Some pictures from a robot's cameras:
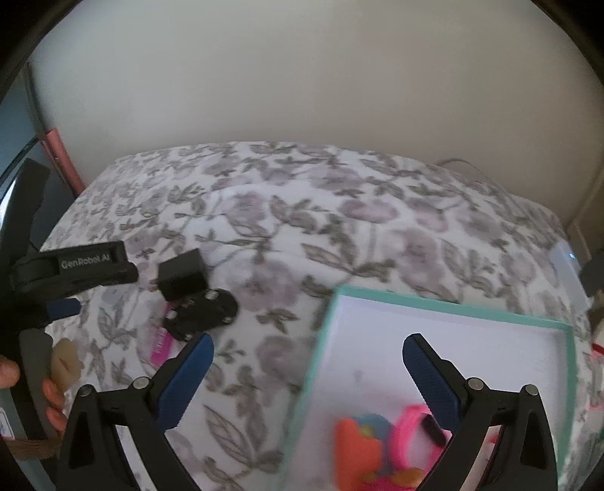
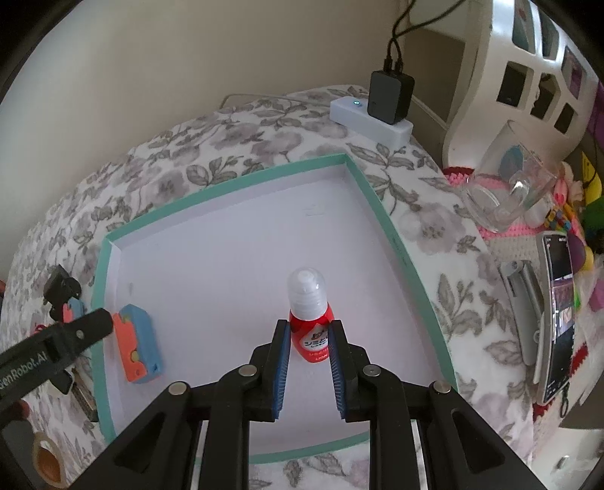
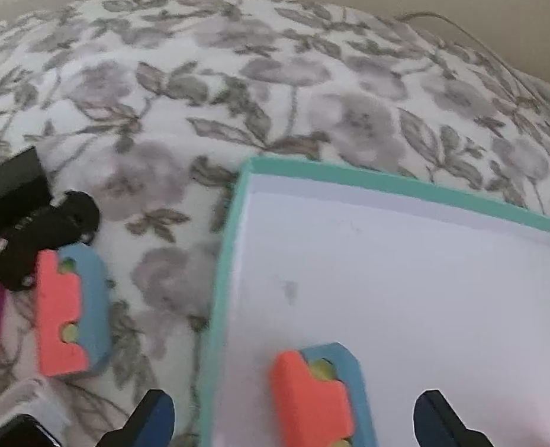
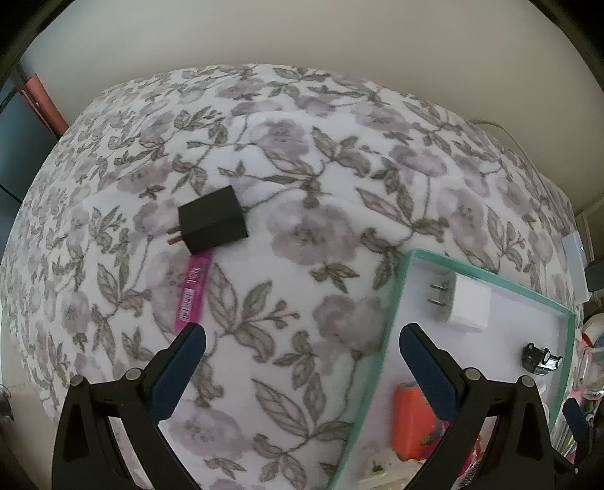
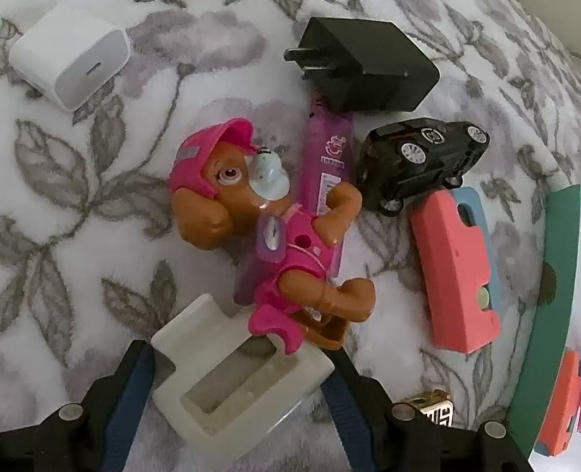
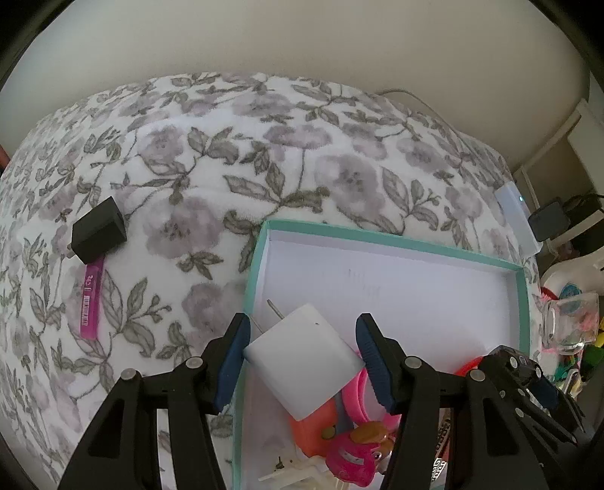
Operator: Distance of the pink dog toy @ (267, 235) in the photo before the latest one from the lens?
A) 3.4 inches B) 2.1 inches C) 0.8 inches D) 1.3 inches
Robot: A
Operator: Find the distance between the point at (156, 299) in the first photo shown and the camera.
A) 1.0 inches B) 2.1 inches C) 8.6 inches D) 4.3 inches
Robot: C
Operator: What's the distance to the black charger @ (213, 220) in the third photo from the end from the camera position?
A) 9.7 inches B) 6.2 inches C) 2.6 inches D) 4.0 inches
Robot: B
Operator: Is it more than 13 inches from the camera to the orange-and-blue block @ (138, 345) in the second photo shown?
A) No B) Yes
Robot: A
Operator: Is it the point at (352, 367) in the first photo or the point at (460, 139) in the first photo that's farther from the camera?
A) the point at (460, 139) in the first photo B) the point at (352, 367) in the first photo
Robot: A
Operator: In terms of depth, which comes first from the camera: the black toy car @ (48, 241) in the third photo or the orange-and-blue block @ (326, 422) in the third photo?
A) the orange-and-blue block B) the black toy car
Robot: A
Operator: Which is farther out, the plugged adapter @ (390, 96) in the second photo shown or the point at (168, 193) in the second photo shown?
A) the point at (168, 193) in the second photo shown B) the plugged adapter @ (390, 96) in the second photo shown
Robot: A
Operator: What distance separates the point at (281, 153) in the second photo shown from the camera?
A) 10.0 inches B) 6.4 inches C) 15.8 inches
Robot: A
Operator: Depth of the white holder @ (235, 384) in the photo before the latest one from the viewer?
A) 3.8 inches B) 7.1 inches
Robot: A
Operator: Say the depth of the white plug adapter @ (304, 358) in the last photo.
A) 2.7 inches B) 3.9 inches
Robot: B
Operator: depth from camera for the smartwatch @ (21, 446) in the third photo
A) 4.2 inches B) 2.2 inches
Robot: A
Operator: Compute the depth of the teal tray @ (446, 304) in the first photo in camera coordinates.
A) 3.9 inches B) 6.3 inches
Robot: B
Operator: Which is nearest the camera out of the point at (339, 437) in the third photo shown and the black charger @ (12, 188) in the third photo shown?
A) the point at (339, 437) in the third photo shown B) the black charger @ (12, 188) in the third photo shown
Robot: A
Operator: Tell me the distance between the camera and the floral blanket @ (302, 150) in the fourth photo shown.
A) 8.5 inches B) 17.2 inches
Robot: A
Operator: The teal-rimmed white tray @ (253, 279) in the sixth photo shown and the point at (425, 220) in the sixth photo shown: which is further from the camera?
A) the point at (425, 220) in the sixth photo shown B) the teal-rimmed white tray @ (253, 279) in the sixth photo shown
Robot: A
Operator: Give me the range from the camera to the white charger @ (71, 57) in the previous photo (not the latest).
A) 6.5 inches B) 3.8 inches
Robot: B
